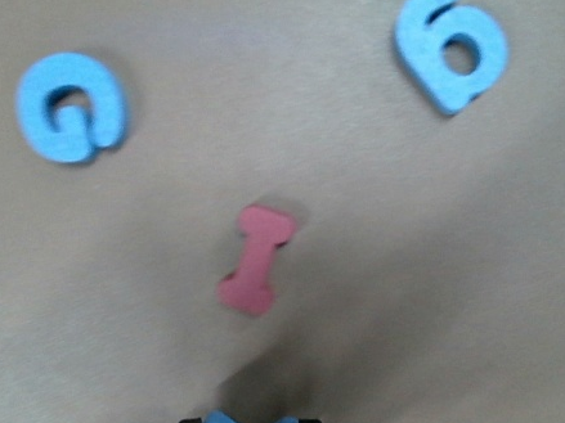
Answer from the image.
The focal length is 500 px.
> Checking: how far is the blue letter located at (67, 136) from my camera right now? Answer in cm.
14.9 centimeters
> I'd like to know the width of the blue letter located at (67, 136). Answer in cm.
3.3 centimeters
